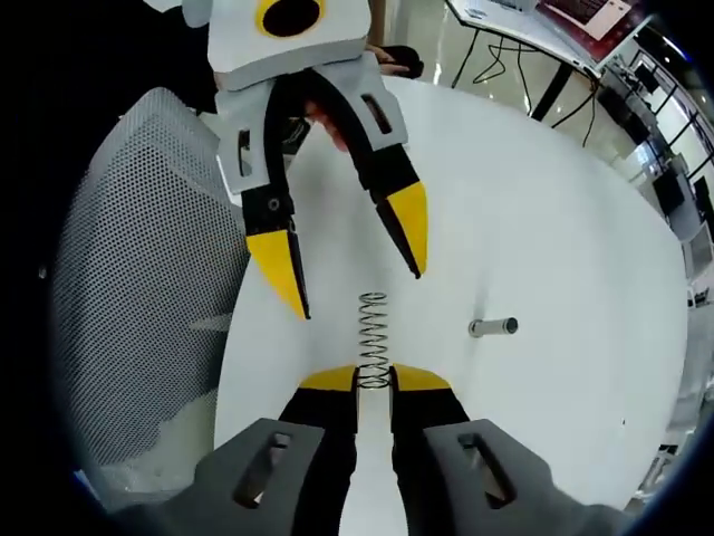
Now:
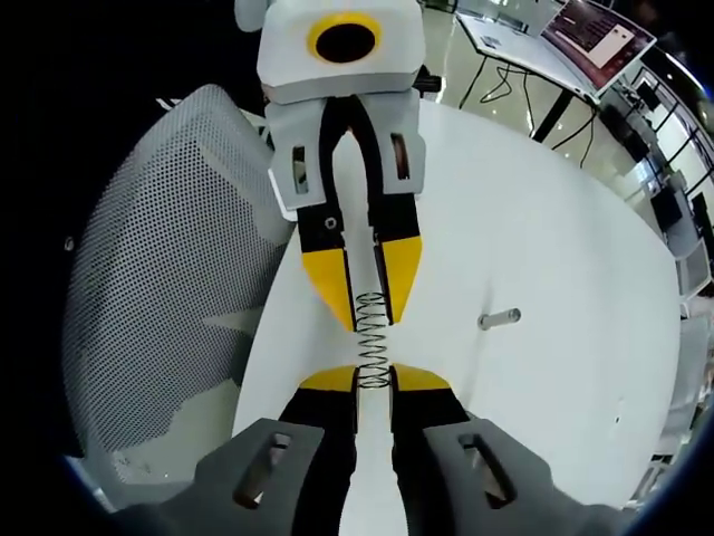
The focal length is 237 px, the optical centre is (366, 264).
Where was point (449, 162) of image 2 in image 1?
[435, 143]
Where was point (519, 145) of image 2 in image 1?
[514, 121]
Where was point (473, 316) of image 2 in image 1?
[464, 322]
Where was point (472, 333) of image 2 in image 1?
[464, 340]
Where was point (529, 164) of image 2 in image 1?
[527, 144]
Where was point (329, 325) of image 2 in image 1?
[300, 334]
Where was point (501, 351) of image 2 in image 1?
[497, 358]
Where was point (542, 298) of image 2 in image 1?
[545, 295]
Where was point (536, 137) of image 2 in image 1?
[533, 116]
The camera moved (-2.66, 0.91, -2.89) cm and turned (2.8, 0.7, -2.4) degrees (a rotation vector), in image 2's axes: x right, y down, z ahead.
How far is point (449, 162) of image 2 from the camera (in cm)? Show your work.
Match in image 1: (435, 143)
Lens distortion: too large to triangulate
Depth ≈ 28.6 cm
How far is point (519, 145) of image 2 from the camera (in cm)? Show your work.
Match in image 1: (514, 121)
Lens distortion: too large to triangulate
Depth ≈ 31.1 cm
